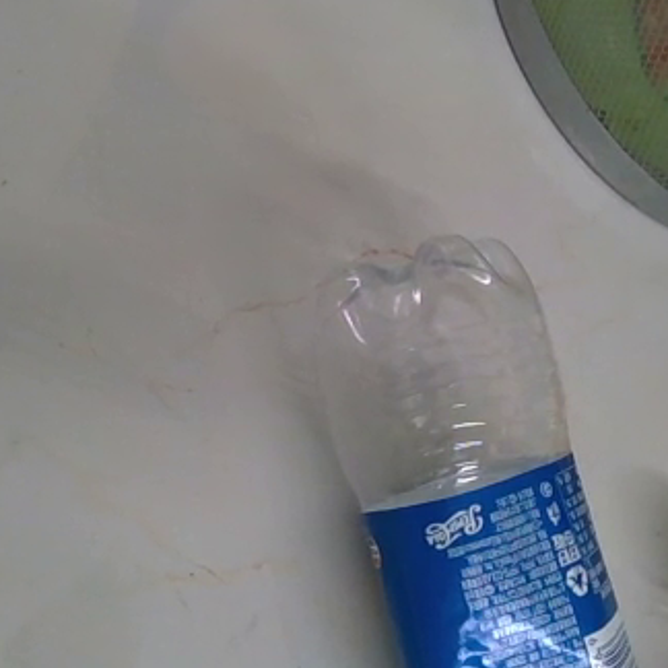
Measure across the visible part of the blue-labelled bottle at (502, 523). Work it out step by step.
Physical size ≈ 5.5 cm
Edges: (375, 559), (584, 501)
Size in the image = √((584 − 375)² + (559 − 501)²) = 217 px
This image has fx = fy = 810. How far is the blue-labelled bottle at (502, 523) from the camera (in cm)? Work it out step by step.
Depth = focal length × physical size ÷ size in the image = 810 × 5.5 ÷ 217 = 20.5 cm
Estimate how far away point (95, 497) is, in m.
0.20
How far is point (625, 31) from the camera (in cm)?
28.5
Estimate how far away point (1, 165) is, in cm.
21.6
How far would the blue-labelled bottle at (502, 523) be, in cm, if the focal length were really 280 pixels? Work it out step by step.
Depth = focal length × physical size ÷ size in the image = 280 × 5.5 ÷ 217 = 7.1 cm
